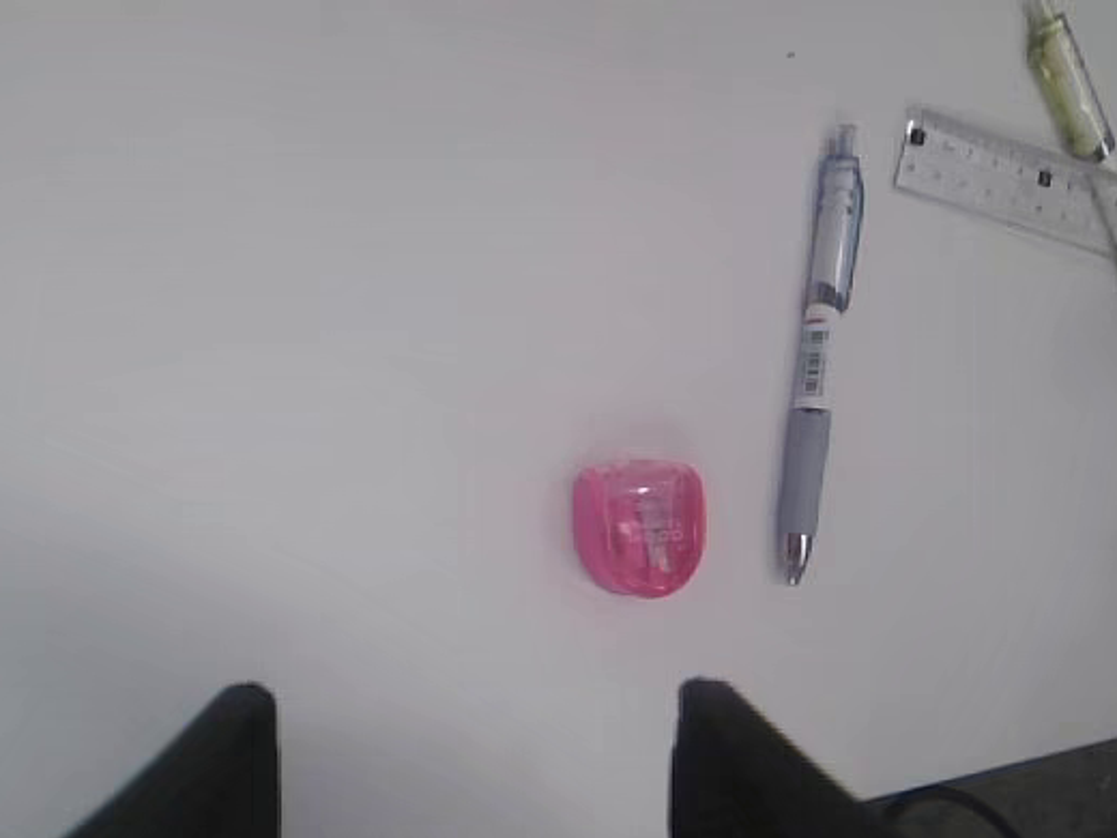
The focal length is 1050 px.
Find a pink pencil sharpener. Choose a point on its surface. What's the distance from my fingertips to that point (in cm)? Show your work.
Where the fingertips would meet: pixel (478, 759), depth ≈ 12.0 cm
Pink pencil sharpener: pixel (636, 510), depth ≈ 30.6 cm
Forward = object depth − fingertip depth = 30.6 − 12.0 = 18.6 cm
Right of the fingertips ≈ 4.9 cm
Down from the fingertips ≈ -2.3 cm
Total distance = √(forward² + right² + down²) = √(18.6² + 4.9² + (-2.3)²) = 19.4 cm
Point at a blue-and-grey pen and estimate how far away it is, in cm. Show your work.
Position in the image: (840, 183)
Opposite edges: (791, 583), (849, 125)
Size in pixels = √((849 − 791)² + (583 − 125)²) = 462 px
Actual size ≈ 15.1 cm
Depth = focal length × actual size ÷ size in pixels = 1050 × 15.1 ÷ 462 = 34.3 cm
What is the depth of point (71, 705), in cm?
27.4
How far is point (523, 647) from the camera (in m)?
0.311
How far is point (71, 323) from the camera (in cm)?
27.9
